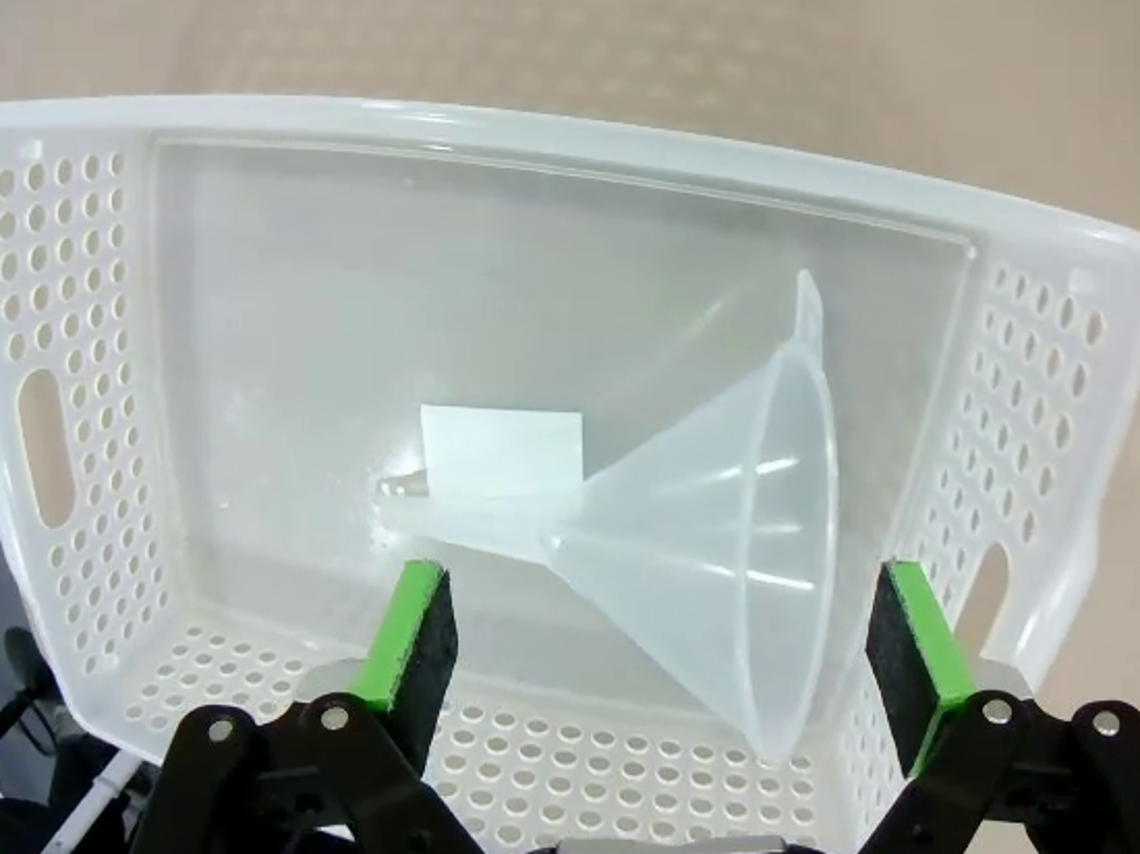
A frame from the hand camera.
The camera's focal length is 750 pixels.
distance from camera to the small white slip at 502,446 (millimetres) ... 227
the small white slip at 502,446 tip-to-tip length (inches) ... 2.0
